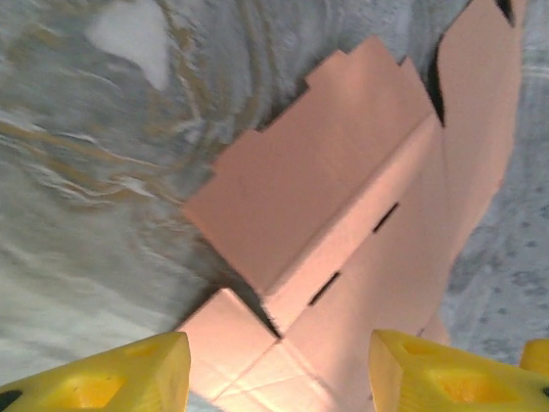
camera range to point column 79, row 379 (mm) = 69
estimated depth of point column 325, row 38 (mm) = 139
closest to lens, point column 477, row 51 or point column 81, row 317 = point column 81, row 317
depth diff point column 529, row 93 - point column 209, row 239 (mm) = 241
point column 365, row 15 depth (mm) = 151
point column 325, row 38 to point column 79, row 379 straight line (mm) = 127
